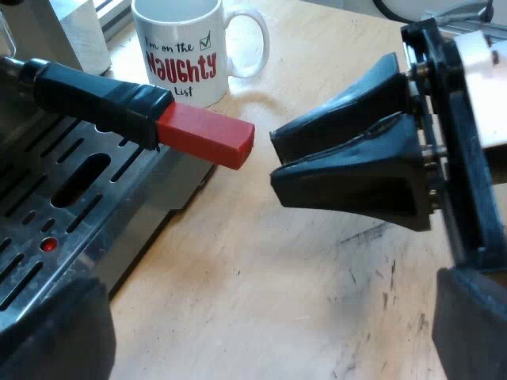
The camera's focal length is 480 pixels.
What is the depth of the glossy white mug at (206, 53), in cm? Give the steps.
Actual span ≈ 12.1 cm
Opposite edges: (143, 53), (268, 53)
Apparent span = 268 - 143 = 125 px
Depth = focal length * actual span / apparent span = 480 * 12.1 / 125 = 46.5 cm
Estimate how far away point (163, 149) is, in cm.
36.6
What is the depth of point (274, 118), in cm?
47.4
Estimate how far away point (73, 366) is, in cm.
9.8
